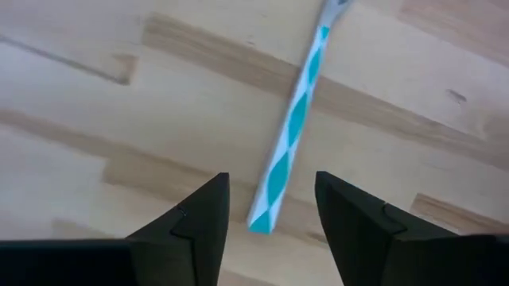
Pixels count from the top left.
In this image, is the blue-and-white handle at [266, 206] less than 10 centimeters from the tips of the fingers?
Yes

